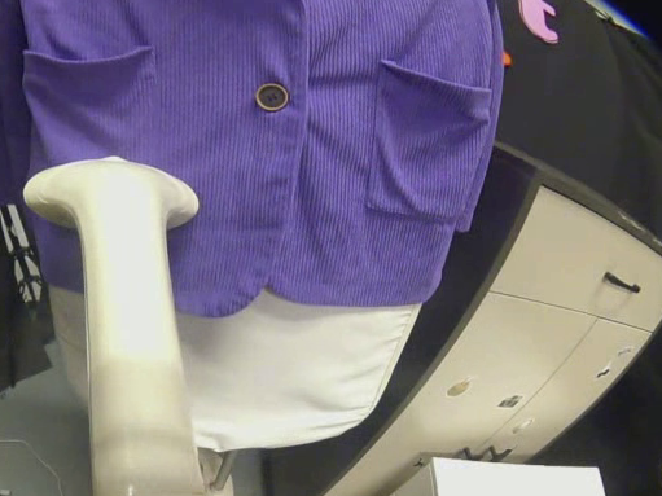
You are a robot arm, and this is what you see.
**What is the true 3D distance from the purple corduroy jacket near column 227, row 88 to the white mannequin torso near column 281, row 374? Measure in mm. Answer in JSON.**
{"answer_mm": 297}

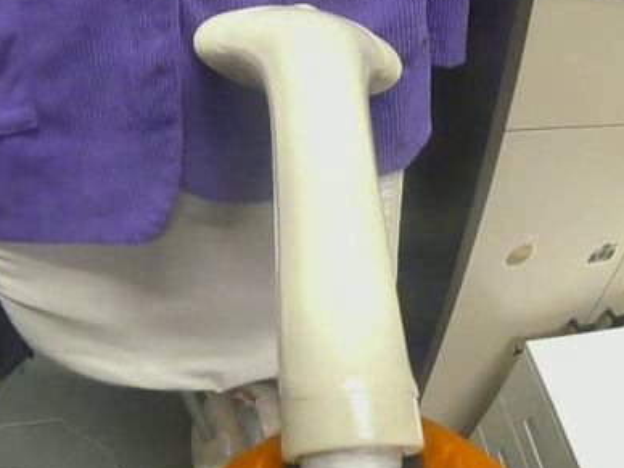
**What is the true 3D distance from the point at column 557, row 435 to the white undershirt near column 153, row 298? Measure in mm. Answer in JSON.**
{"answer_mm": 541}

